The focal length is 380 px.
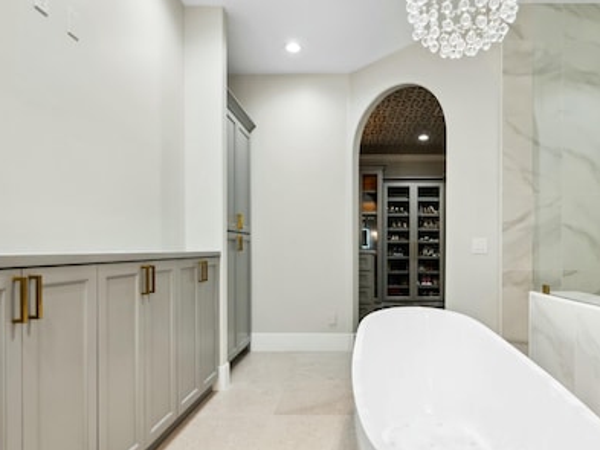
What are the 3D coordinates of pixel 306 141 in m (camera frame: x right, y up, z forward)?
(0.09, 0.78, 3.63)

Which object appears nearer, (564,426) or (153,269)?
(564,426)

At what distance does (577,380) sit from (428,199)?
478 centimetres

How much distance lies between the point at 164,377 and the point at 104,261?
2.32ft

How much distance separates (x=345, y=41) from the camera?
3130mm

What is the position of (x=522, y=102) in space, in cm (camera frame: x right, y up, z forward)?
(141, 76, 227)

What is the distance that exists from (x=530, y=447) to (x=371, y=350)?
75 cm

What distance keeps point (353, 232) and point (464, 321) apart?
1.66 meters

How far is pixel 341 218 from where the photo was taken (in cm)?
354

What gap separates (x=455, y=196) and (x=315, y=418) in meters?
1.79

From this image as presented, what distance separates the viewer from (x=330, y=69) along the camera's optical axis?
357cm

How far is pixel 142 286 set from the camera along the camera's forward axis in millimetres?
1669

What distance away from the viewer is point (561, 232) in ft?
6.14

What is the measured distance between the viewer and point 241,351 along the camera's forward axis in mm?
3309

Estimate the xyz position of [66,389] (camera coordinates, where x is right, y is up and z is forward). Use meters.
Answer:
(-0.70, -0.51, 1.22)

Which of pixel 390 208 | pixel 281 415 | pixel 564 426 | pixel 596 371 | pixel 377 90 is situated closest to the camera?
pixel 564 426

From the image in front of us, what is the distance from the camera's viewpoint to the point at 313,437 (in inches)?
72.2

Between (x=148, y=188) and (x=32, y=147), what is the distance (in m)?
0.77

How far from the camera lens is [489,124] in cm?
252

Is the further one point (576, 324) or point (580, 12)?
point (580, 12)

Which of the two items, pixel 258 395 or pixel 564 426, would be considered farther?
pixel 258 395

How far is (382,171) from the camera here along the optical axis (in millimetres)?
5933

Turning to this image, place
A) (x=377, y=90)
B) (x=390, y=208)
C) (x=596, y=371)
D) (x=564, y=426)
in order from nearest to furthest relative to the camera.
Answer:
(x=564, y=426)
(x=596, y=371)
(x=377, y=90)
(x=390, y=208)
